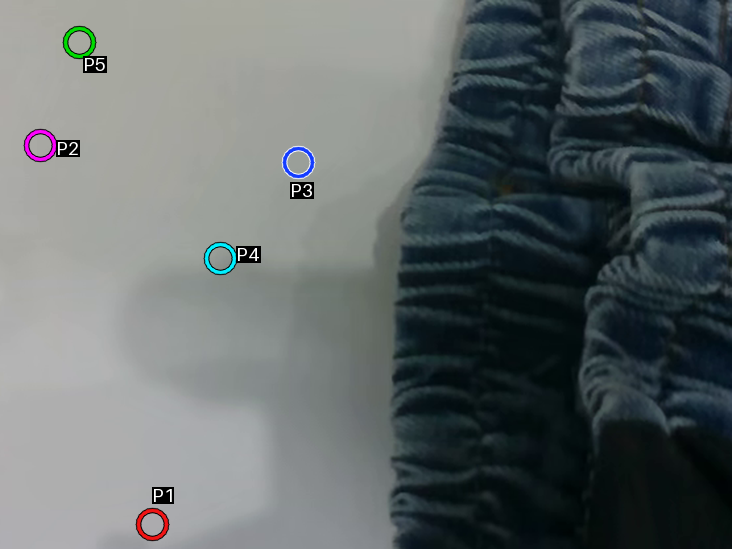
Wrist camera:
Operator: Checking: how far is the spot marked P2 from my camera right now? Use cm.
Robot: approx. 19.0 cm
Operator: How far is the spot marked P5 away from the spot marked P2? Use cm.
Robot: approx. 2.6 cm
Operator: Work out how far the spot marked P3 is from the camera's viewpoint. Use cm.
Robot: approx. 19.5 cm
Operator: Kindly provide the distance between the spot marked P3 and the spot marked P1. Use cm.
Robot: approx. 9.0 cm
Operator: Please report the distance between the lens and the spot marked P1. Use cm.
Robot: approx. 18.1 cm
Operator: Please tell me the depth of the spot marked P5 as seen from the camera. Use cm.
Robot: approx. 19.3 cm
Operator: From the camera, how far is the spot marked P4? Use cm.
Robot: approx. 19.0 cm
